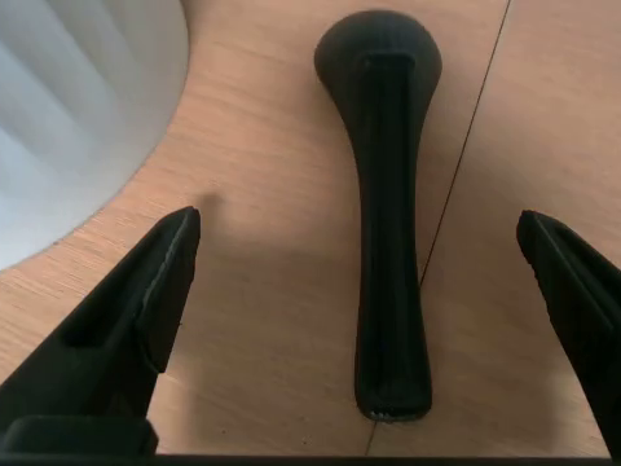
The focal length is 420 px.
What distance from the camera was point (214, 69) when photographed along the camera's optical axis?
6.74 inches

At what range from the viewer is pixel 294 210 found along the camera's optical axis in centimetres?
15.5

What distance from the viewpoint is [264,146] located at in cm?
16.2

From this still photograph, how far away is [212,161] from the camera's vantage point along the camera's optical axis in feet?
0.53

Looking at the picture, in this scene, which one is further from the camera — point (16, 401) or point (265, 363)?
point (265, 363)

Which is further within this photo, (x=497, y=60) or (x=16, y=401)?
(x=497, y=60)

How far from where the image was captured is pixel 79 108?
0.480ft

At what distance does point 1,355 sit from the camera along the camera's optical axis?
15.5cm

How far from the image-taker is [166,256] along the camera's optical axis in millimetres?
103

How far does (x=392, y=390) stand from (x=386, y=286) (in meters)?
0.03

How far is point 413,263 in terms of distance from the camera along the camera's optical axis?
13.9cm

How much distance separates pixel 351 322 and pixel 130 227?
8.8 centimetres

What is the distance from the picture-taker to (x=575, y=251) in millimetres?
100

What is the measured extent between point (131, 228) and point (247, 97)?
2.62 inches

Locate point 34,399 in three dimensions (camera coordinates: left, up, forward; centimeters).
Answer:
(4.3, -2.6, 6.8)

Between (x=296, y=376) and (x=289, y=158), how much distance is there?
0.08 meters

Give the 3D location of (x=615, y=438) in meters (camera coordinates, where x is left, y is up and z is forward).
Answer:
(-0.060, -0.041, 0.080)

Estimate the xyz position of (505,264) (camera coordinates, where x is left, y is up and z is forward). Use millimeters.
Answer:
(-67, -11, 143)

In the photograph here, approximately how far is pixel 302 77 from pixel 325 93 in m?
0.01

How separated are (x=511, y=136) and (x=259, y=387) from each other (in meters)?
0.13
